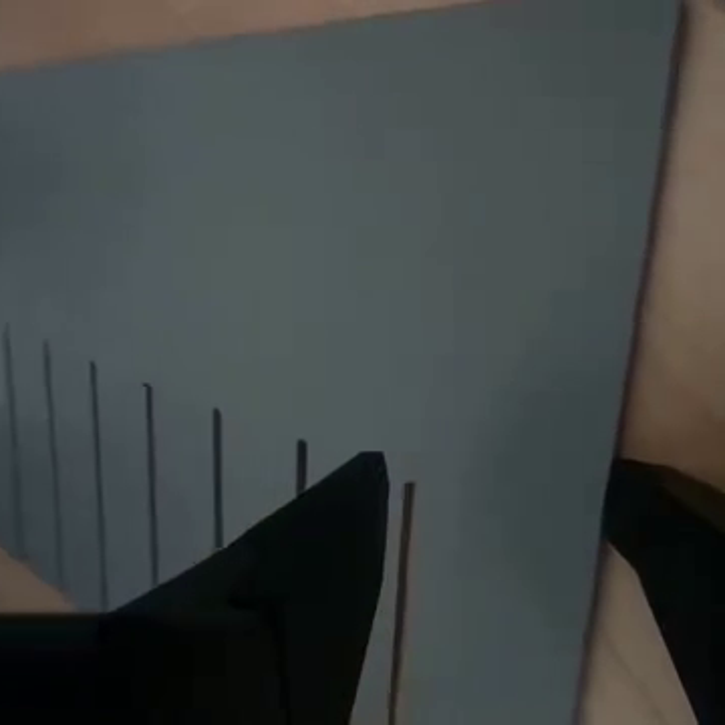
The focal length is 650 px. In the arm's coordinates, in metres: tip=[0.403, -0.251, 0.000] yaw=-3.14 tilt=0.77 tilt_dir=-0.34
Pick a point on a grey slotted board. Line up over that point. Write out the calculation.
Grey slotted board: pixel (303, 228)
Going straight down, the gripper lands at: (526, 479)
Offset right in the image ~ -0.054 m
Offset up in the image ~ 0.045 m
Image right, in the arm's axes = (cos(yaw), sin(yaw)) = (cos(-3.14), sin(-3.14)) = (-1.000, -0.002)
Image up, in the arm's axes = (-sin(yaw), cos(yaw)) = (0.002, -1.000)
Move = offset right * image right + offset up * image up = -0.054 * (-1.000, -0.002) + 0.045 * (0.002, -1.000) = (0.054, -0.045) m
New position = tip + move = (0.403, -0.251) + (0.054, -0.045) = (0.457, -0.296) m
Distance to move = sqrt(0.054**2 + (-0.045)**2) = 0.070 m
Lined up before the move (within 0.02 m)? 0.070 >= 0.02, so no
